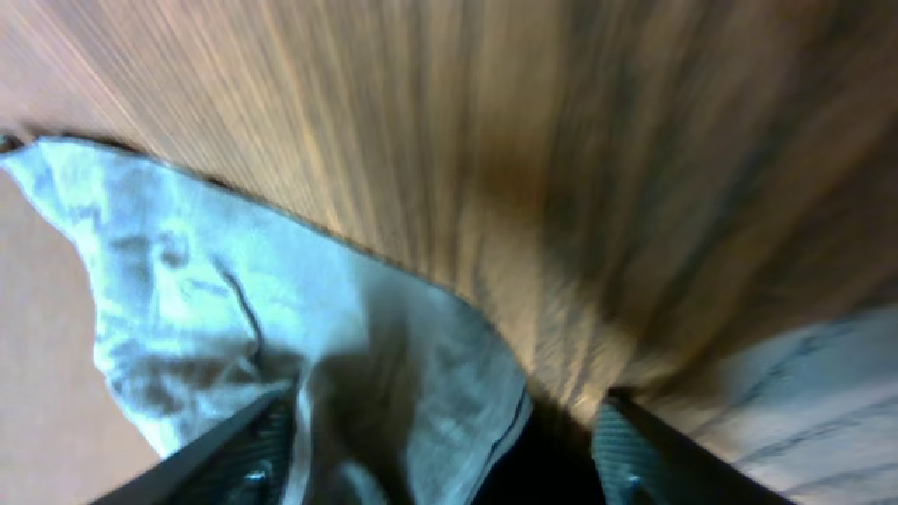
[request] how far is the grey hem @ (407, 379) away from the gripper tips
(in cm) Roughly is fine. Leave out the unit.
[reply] 2
